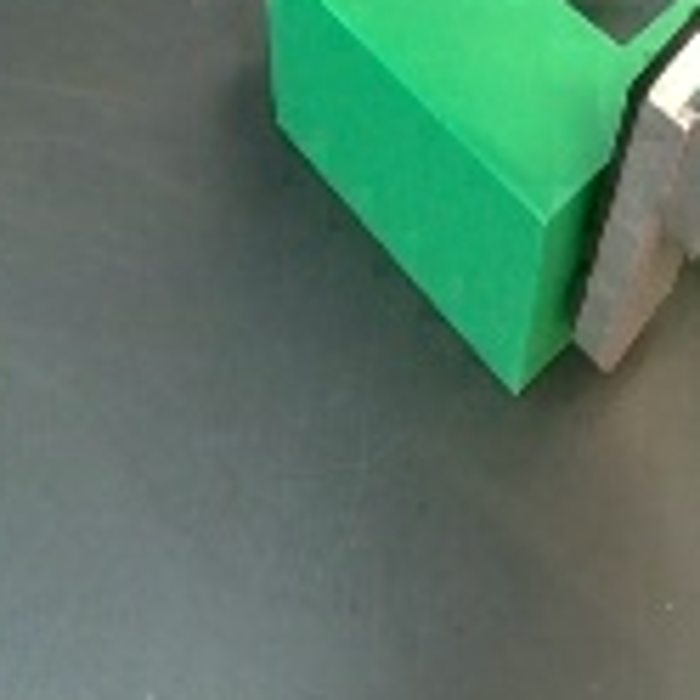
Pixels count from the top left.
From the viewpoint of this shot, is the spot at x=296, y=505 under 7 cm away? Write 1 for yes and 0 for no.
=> 0
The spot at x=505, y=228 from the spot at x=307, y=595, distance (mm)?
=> approx. 47 mm
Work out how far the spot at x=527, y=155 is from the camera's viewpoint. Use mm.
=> approx. 127 mm
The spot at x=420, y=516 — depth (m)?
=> approx. 0.127 m
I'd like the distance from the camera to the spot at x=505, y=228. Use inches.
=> approx. 5.0 in
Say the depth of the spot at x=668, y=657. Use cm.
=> approx. 11.7 cm
